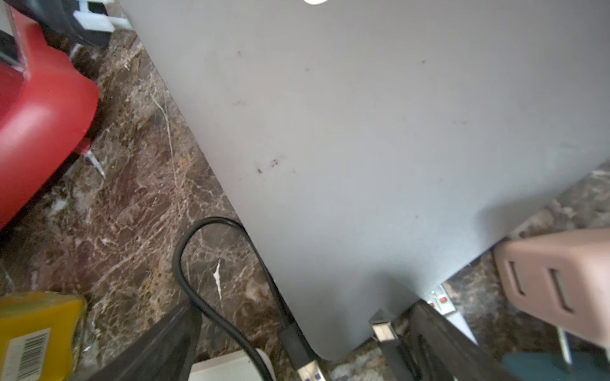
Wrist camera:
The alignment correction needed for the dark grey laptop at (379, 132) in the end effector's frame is 3.7 cm to the right and 6.5 cm up.
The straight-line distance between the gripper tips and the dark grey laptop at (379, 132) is 8.5 cm.
